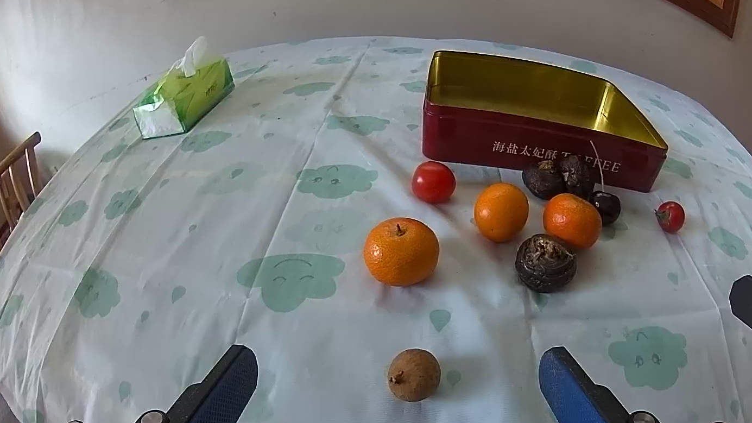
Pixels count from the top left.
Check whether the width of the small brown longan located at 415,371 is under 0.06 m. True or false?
true

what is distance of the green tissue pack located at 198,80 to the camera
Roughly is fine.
Depth: 0.35 m.

